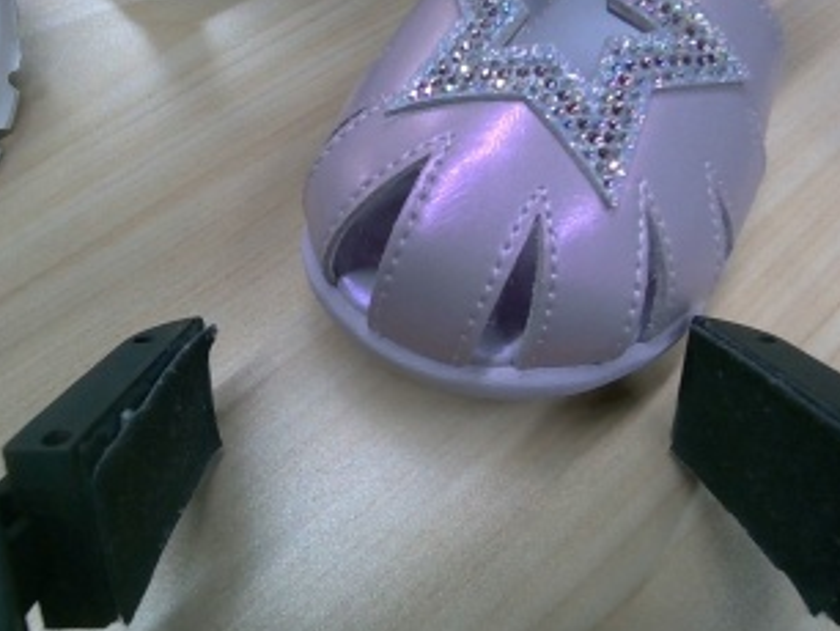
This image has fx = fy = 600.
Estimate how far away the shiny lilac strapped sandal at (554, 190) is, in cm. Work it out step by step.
Real size ≈ 6.5 cm
Opposite edges: (306, 190), (753, 190)
Size in pixels = 753 - 306 = 447 px
Distance from the camera = focal length * real size / size in pixels = 600 * 6.5 / 447 = 8.7 cm
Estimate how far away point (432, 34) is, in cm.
8.3
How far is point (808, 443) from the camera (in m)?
0.066
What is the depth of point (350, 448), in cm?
10.3
